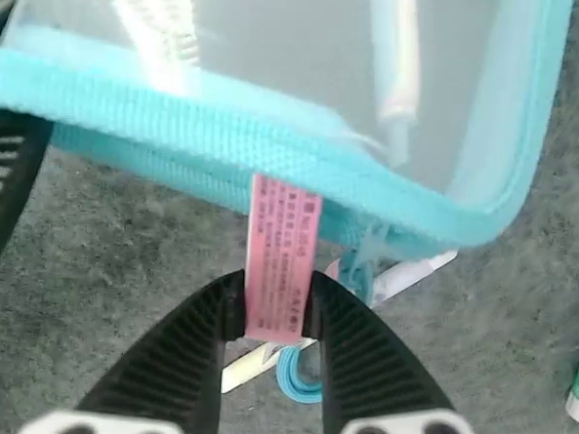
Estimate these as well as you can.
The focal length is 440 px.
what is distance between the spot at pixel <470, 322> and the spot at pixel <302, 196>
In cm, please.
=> Somewhere around 16.4 cm.
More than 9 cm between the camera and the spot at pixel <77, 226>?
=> yes
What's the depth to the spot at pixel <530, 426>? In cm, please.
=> Estimated at 25.0 cm.
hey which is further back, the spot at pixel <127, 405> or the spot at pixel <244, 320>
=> Farther: the spot at pixel <244, 320>
